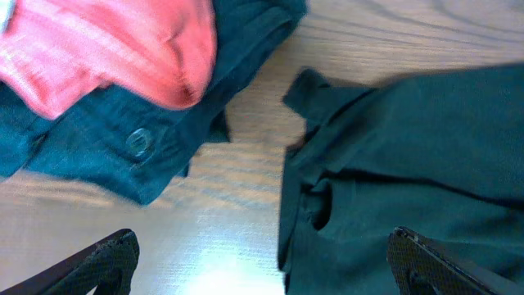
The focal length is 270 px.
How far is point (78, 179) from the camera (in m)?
0.21
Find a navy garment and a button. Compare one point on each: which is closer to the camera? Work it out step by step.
Navy garment: pixel (408, 160), depth ≈ 28.8 cm
Button: pixel (139, 142), depth ≈ 18.4 cm
Compare the depths: 18.4 < 28.8
Closer: button
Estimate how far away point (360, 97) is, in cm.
28.4
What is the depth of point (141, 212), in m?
0.27
